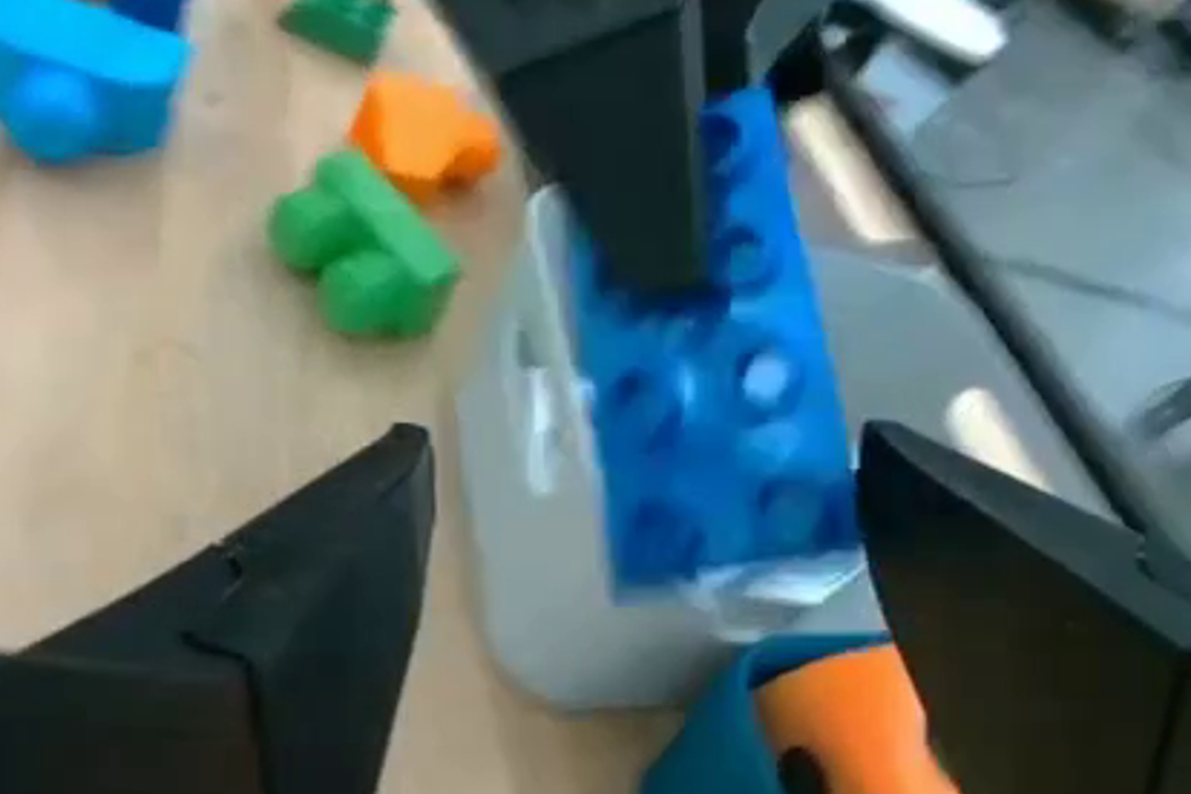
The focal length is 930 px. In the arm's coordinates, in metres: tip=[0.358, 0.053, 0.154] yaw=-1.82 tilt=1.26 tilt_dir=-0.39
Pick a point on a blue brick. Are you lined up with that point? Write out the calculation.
Blue brick: at (703, 363)
Spot straight below the gripper: (623, 485)
Offset right in the picture ≈ 0.005 m
Offset up in the picture ≈ 0.012 m
Picture right, in the arm's axes = (cos(yaw), sin(yaw)) = (cos(-1.82), sin(-1.82)) = (-0.247, -0.969)
Picture up, in the arm's axes = (-sin(yaw), cos(yaw)) = (0.969, -0.247)
Move = offset right * picture right + offset up * picture up = 0.005 * (-0.247, -0.969) + 0.012 * (0.969, -0.247) = (0.010, -0.008) m
New position = tip + move = (0.358, 0.053) + (0.010, -0.008) = (0.368, 0.045) m
Distance to move = sqrt(0.010^2 + (-0.008)^2) = 0.013 m
Lined up (within 0.02 m)? 0.013 < 0.02, so yes
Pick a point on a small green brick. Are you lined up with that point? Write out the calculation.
Small green brick: at (358, 240)
Spot straight below the gripper: (623, 485)
Offset right in the picture ≈ -0.030 m
Offset up in the picture ≈ 0.183 m
Picture right, in the arm's axes = (cos(yaw), sin(yaw)) = (cos(-1.82), sin(-1.82)) = (-0.247, -0.969)
Picture up, in the arm's axes = (-sin(yaw), cos(yaw)) = (0.969, -0.247)
Move = offset right * picture right + offset up * picture up = -0.030 * (-0.247, -0.969) + 0.183 * (0.969, -0.247) = (0.185, -0.016) m
New position = tip + move = (0.358, 0.053) + (0.185, -0.016) = (0.543, 0.037) m
Distance to move = sqrt(0.185^2 + (-0.016)^2) = 0.186 m
Lined up (within 0.02 m)? 0.186 >= 0.02, so no
